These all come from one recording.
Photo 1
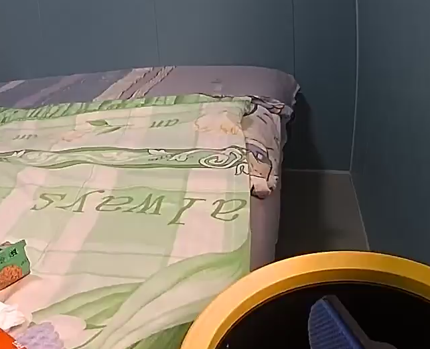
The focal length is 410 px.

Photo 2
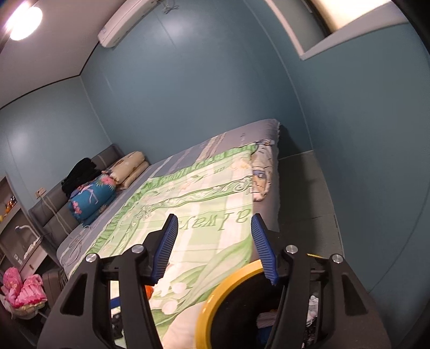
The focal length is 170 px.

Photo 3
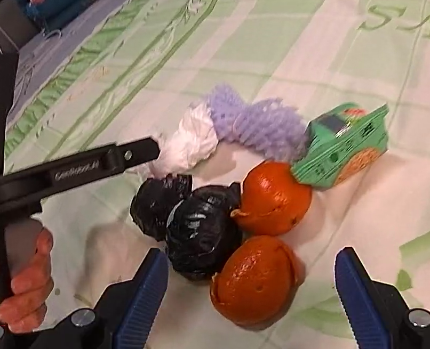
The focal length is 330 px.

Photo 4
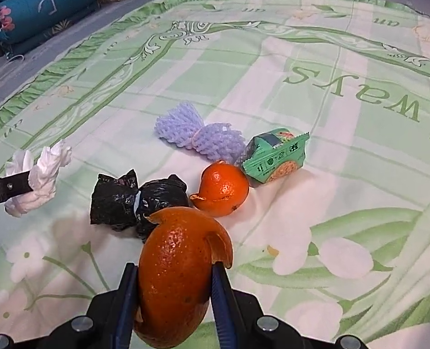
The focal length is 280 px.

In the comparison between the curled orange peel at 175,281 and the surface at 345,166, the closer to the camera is the curled orange peel at 175,281.
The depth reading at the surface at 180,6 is 87.1 centimeters.
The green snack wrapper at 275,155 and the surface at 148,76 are 37.3 centimeters apart.
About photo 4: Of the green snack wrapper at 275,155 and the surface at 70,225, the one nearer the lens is the green snack wrapper at 275,155.
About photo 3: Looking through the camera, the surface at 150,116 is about 42.3 centimeters away.
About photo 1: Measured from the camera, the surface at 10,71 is 195.2 centimeters away.
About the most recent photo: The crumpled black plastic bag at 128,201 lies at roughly 26.5 centimeters from the camera.
